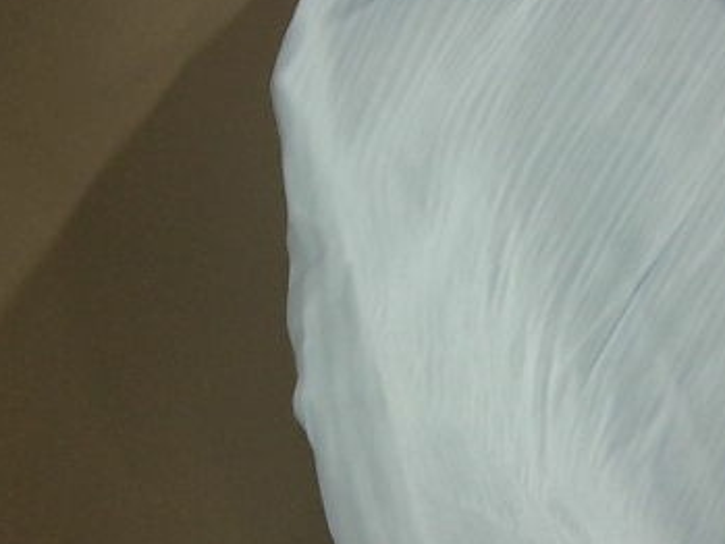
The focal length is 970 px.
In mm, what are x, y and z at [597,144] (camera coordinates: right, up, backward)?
(83, 45, -336)

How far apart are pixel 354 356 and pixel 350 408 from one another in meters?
0.014

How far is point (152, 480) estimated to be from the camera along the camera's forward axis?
32.2 cm

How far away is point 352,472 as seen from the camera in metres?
0.214

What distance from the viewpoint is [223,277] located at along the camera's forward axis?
1.063ft

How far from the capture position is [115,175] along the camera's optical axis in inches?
12.29

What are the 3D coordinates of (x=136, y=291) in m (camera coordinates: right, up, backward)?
(-0.073, -0.006, -0.317)

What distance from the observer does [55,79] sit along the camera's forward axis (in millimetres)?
305

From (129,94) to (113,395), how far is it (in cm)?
9.7

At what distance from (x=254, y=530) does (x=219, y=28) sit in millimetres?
168

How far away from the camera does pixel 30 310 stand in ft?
1.012

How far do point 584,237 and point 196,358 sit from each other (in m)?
0.139

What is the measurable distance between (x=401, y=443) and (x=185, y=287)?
0.405ft

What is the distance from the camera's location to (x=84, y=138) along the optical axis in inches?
12.17

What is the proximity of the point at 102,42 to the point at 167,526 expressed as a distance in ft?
0.520

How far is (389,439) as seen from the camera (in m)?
0.220

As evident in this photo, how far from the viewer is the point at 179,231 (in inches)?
12.56

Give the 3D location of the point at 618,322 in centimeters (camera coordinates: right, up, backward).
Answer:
(9.0, -1.8, -33.8)
